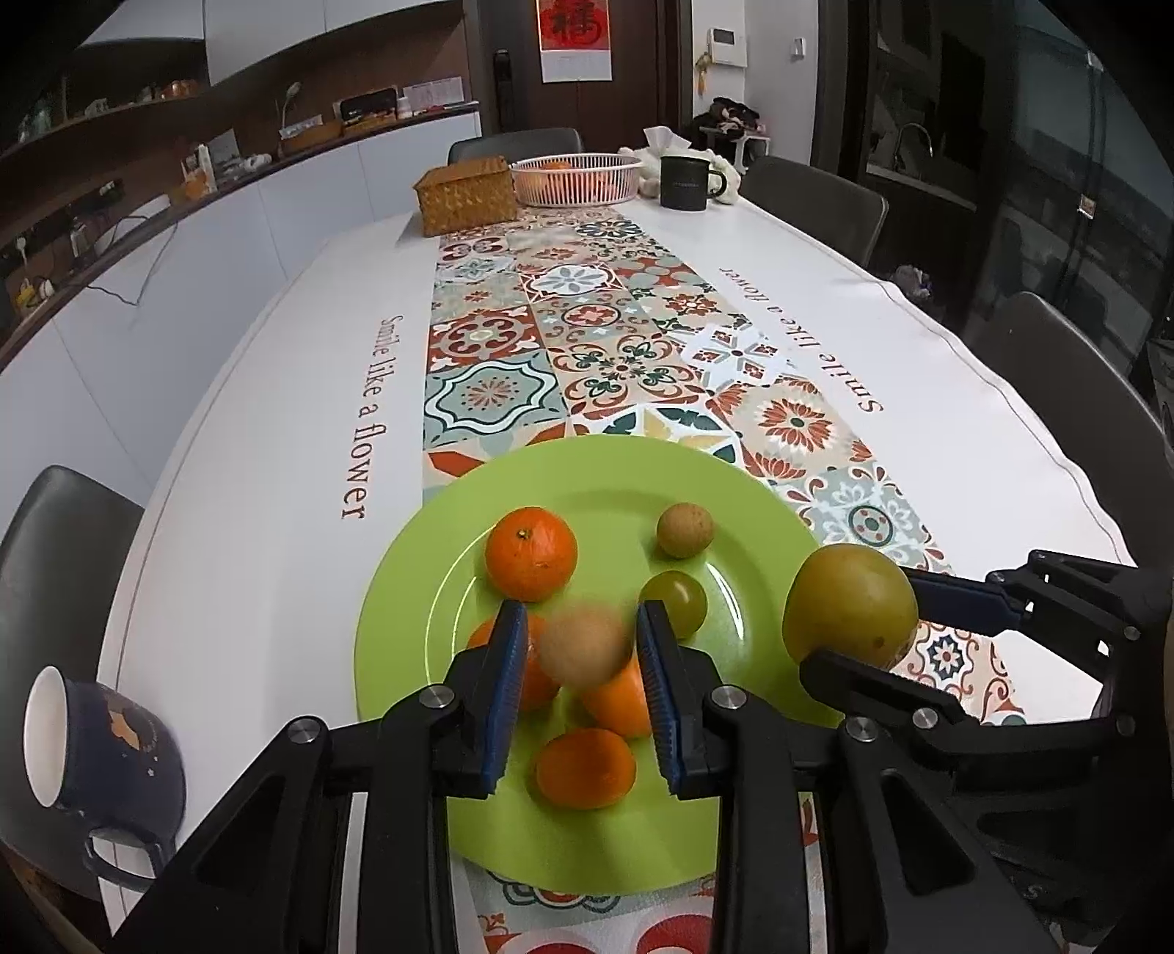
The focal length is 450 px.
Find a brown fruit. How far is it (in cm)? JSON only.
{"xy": [687, 525], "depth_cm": 20.4}
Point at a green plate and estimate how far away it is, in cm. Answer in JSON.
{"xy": [430, 594], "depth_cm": 19.9}
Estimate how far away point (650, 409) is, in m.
0.297
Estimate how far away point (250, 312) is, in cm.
111.1
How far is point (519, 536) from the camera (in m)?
0.188
